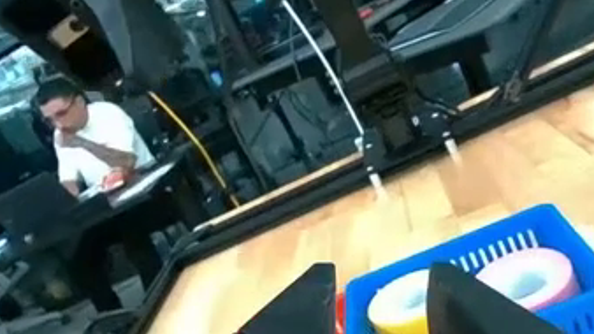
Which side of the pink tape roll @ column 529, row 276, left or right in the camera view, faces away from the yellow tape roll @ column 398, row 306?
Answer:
Right.
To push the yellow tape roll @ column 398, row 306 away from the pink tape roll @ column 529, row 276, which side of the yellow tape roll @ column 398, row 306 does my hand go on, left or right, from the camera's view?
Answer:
Right.
